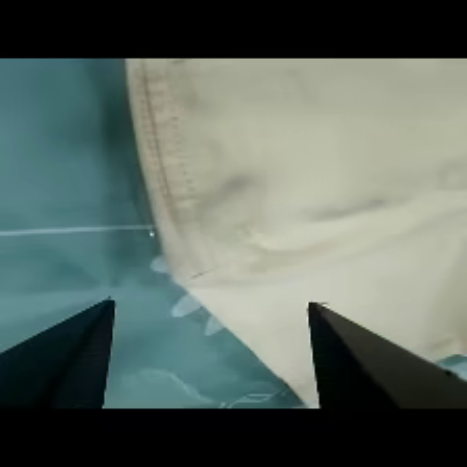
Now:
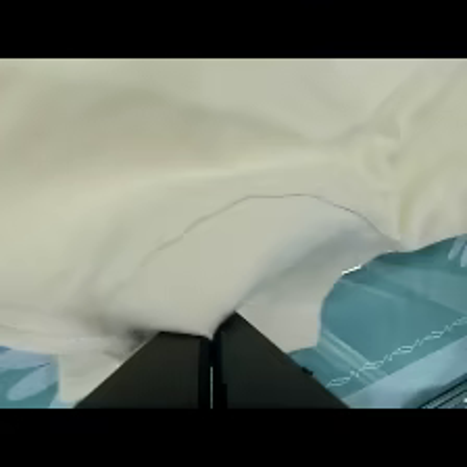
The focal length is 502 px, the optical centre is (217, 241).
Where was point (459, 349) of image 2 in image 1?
out of view
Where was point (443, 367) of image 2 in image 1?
out of view
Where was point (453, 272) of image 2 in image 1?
out of view
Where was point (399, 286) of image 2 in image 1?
out of view
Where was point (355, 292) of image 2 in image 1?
out of view
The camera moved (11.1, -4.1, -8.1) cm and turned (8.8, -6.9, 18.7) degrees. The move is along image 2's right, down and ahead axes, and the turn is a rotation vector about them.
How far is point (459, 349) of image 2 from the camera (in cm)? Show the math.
In image 1: out of view, so can't triangulate
Depth by eye ≈ 44.3 cm
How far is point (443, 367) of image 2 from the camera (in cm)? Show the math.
In image 1: out of view, so can't triangulate
Depth by eye ≈ 44.0 cm
